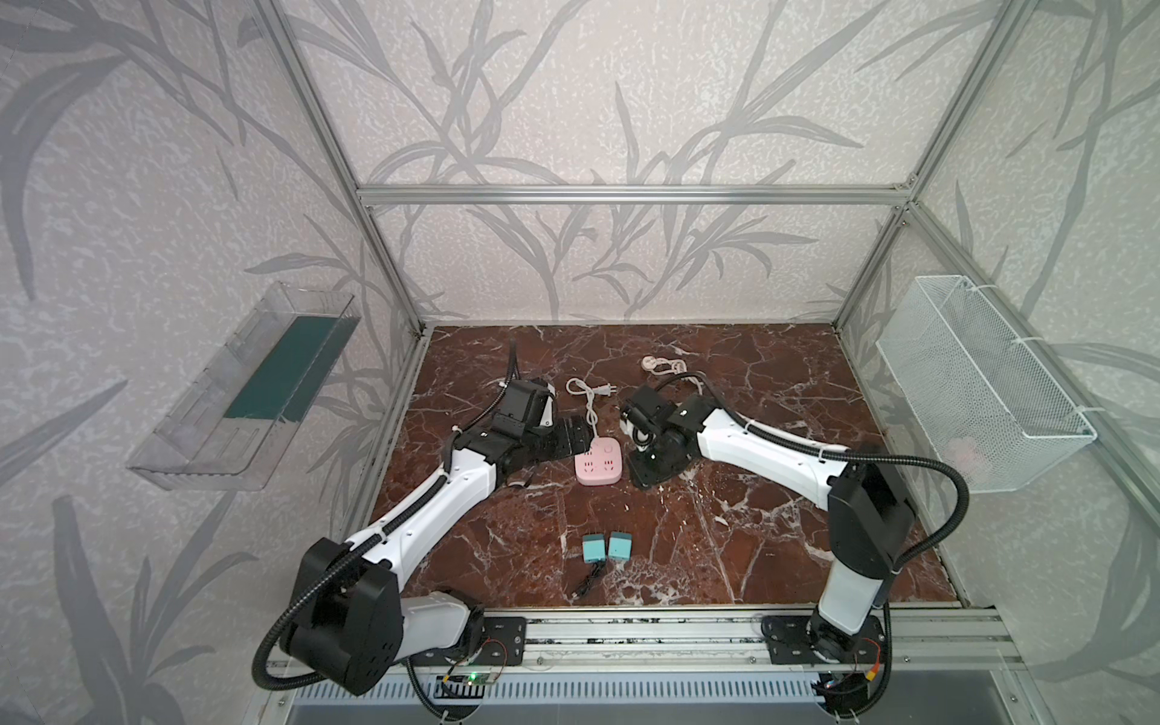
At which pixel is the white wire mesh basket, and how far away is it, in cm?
(1004, 435), 62.5 cm
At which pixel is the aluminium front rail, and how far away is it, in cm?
(930, 640), 76.9 cm
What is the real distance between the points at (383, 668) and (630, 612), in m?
0.464
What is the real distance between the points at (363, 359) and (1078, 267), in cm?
132.3
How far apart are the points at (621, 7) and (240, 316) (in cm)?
78.9
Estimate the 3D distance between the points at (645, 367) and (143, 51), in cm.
96.0
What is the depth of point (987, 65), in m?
0.771
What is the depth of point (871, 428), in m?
1.039
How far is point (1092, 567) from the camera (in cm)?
63.2
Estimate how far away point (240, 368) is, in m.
0.689
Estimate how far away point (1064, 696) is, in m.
0.671
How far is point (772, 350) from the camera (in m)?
1.185
